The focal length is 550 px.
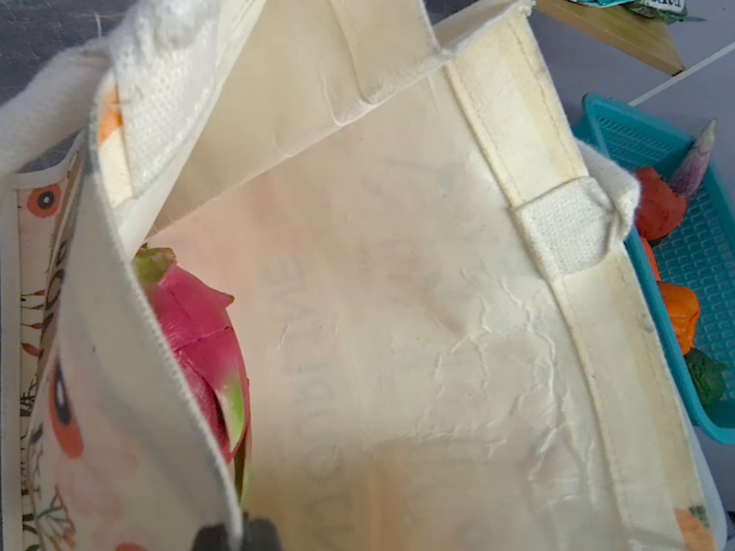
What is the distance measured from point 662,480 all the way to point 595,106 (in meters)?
0.510

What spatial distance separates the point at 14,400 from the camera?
0.293 metres

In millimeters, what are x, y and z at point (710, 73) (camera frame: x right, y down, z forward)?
(420, -247, 838)

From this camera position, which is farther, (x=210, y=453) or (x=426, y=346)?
(x=426, y=346)

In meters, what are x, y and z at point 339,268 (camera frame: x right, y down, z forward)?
(-0.020, -0.004, 0.334)

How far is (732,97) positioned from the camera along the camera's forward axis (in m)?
0.826

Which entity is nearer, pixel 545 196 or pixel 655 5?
pixel 545 196

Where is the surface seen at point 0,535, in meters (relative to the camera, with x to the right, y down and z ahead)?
(-0.201, 0.136, 0.270)

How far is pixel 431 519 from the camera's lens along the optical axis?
1.012 feet

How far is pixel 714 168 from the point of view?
0.840 meters

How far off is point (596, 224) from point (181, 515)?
216mm

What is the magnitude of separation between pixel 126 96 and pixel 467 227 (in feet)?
0.685

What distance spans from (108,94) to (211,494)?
2.69 inches

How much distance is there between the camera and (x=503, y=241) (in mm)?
282

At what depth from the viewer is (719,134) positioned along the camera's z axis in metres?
0.835

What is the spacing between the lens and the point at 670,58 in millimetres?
701

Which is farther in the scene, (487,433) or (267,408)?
(267,408)

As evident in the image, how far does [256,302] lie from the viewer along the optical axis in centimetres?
35.9

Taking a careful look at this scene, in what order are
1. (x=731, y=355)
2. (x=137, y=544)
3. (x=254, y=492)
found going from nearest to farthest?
(x=137, y=544)
(x=254, y=492)
(x=731, y=355)

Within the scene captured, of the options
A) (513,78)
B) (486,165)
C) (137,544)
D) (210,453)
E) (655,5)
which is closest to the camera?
(210,453)

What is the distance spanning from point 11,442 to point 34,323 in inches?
2.70

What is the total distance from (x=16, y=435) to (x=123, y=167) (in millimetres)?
268

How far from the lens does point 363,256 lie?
0.322 metres
